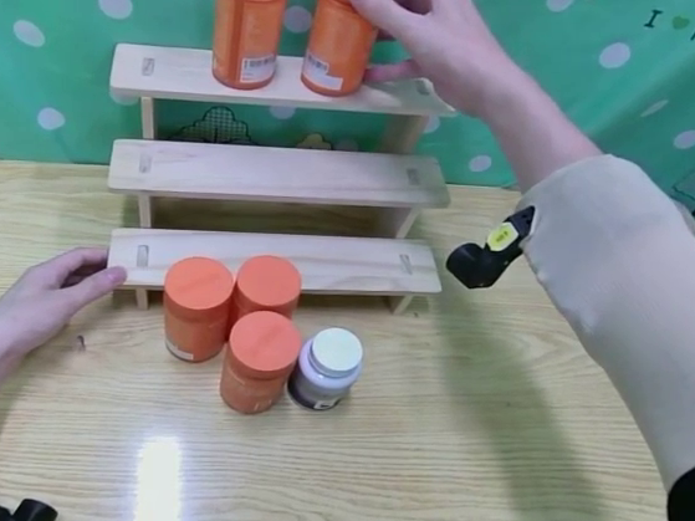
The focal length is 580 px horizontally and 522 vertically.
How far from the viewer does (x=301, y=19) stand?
49.9 cm

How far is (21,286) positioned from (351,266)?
27.9 centimetres

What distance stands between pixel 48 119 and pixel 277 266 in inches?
12.23

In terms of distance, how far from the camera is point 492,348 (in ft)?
1.901

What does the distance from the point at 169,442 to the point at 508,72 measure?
382mm

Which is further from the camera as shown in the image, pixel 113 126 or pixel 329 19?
pixel 113 126

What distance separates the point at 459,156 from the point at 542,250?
0.332m

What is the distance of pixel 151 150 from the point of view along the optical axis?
483 mm

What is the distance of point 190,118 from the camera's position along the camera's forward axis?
56.8 cm

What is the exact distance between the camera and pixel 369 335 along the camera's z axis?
55.5 centimetres

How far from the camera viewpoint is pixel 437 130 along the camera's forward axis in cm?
62.8

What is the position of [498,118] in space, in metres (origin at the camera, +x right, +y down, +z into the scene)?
(0.096, -0.102, 0.394)

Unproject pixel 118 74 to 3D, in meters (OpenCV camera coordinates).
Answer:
(-0.187, -0.169, 0.454)

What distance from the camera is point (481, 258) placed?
14.78 inches

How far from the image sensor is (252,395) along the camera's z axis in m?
0.436

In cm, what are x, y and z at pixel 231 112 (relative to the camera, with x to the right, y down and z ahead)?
(-11.6, -16.4, 56.6)

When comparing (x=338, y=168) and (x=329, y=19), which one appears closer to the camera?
(x=329, y=19)

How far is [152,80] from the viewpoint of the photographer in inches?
18.07

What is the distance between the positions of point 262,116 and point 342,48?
154 mm

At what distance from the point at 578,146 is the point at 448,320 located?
26.2 cm
